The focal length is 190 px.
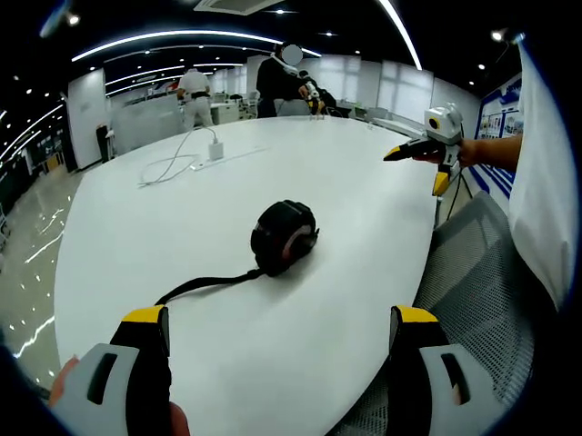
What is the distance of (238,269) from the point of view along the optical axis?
0.819 feet

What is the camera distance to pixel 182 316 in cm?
18.3

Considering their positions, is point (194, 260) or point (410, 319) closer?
point (410, 319)

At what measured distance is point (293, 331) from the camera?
18.7 centimetres

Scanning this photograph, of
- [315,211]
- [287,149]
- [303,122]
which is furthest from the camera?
[303,122]

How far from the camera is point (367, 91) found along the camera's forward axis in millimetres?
4282

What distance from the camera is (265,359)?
160 mm

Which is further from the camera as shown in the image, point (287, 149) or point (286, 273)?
point (287, 149)

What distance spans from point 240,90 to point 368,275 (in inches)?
279.94

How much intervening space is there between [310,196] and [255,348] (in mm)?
313

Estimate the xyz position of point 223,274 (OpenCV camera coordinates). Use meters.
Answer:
(-0.084, 0.072, 0.240)

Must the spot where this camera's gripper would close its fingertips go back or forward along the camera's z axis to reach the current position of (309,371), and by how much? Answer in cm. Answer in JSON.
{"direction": "forward", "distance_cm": 3.7}

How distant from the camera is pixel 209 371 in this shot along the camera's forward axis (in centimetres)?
14.1

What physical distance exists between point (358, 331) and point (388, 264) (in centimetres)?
12.7

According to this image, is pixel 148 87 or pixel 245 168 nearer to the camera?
pixel 245 168

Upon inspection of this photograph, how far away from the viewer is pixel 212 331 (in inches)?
6.96

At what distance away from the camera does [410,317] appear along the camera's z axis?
0.077 m

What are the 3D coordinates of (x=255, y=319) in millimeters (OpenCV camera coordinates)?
(-34, 111, 195)

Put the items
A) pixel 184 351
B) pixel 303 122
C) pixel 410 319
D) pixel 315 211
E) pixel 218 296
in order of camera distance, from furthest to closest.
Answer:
pixel 303 122 > pixel 315 211 > pixel 218 296 > pixel 184 351 > pixel 410 319

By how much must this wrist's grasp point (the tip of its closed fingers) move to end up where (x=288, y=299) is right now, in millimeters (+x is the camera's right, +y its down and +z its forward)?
(0, 37, 104)

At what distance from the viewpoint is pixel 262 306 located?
20.8 centimetres

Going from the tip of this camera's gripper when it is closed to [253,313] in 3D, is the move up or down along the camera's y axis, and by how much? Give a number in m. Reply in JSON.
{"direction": "down", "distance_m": 0.048}

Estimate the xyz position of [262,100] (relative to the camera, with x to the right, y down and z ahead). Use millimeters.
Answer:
(-198, -1006, 1369)

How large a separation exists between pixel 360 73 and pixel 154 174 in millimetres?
6129

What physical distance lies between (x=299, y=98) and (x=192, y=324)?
5.708 ft

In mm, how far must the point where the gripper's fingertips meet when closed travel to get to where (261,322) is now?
100

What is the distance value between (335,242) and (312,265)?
0.213 ft
